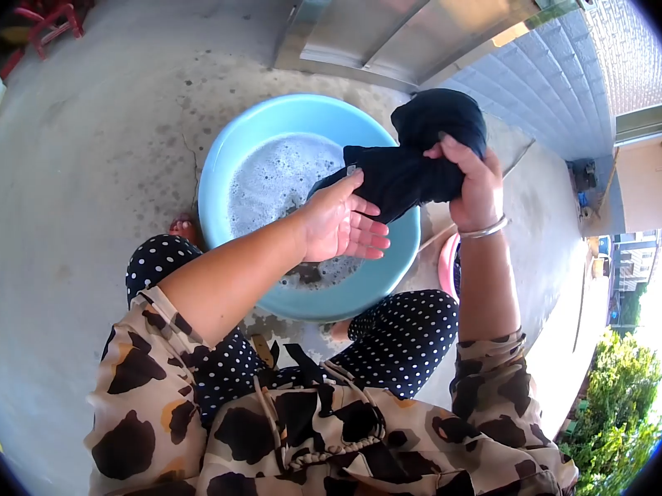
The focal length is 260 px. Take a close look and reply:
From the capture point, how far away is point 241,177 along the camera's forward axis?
628 millimetres

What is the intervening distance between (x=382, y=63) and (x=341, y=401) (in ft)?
3.586

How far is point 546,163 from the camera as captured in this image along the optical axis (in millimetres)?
1573

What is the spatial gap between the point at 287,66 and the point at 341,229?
0.766 meters

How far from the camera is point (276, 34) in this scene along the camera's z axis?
664 mm

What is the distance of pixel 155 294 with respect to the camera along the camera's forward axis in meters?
0.180

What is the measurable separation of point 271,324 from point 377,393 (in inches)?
21.35

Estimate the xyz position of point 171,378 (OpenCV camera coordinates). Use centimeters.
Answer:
(-12.8, 10.7, 15.7)

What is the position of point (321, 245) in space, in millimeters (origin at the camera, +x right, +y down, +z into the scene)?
(-10, -3, 289)

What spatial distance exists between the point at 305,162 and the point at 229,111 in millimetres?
306

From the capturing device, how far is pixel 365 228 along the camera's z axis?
0.338 m

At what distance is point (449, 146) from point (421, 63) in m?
0.955

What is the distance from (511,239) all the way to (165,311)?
4.780 feet

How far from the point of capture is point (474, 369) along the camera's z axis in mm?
246

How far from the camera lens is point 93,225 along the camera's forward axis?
47.3 cm

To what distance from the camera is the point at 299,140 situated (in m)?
0.713

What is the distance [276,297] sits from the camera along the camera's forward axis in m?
0.635

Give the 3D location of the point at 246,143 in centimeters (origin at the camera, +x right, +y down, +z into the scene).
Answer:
(-20.9, -25.6, 56.5)
